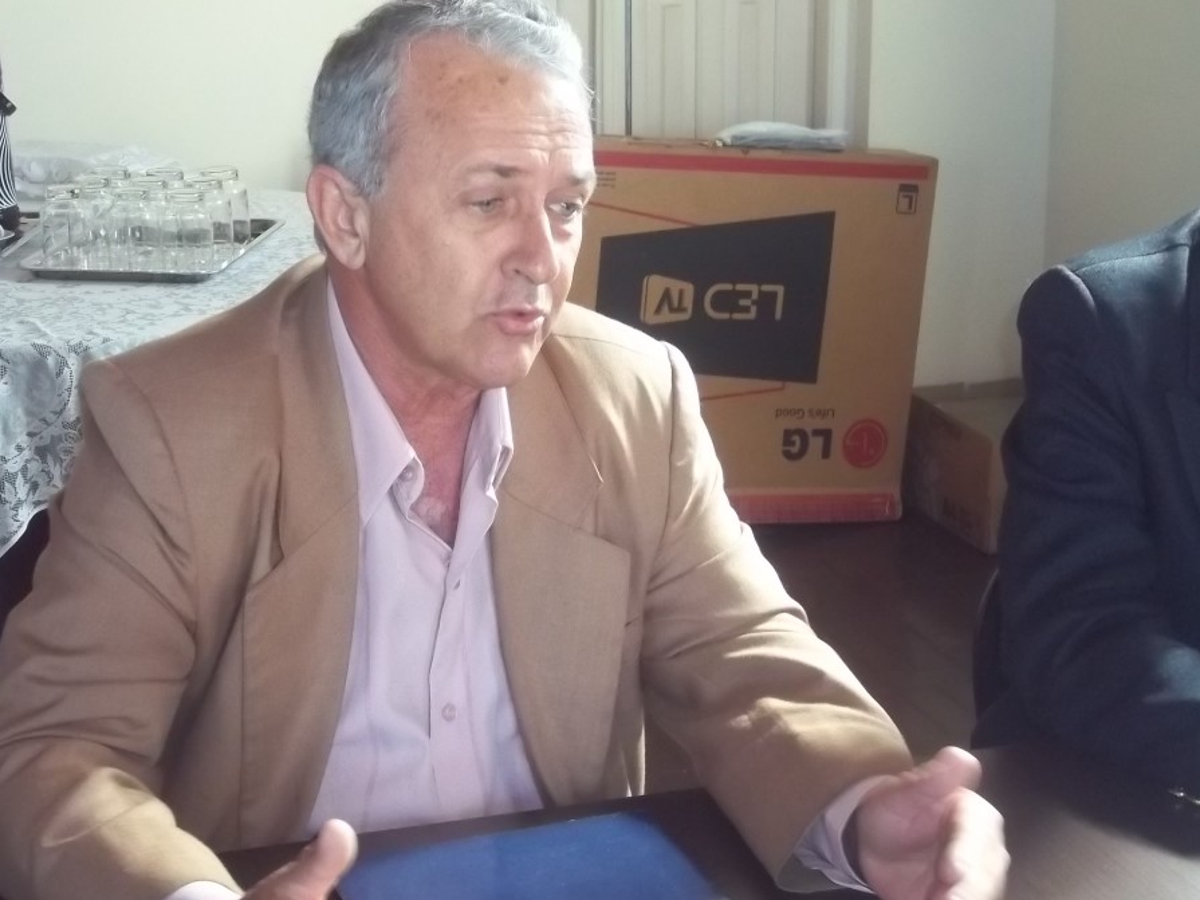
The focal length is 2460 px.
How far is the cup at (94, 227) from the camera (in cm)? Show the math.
Edges: (92, 186), (91, 270)
Actual span ≈ 12.6 cm
Span in pixels = √((92 − 91)² + (270 − 186)²) = 84 px
Distance = focal length × actual span / span in pixels = 2460 × 12.6 / 84 = 369.0 cm
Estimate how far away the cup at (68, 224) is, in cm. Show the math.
Edges: (62, 193), (63, 269)
Actual span ≈ 11.1 cm
Span in pixels = √((63 − 62)² + (269 − 193)²) = 76 px
Distance = focal length × actual span / span in pixels = 2460 × 11.1 / 76 = 359.3 cm
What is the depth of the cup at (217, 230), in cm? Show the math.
Edges: (200, 176), (222, 269)
Actual span ≈ 14.1 cm
Span in pixels = √((222 − 200)² + (269 − 176)²) = 96 px
Distance = focal length × actual span / span in pixels = 2460 × 14.1 / 96 = 361.3 cm
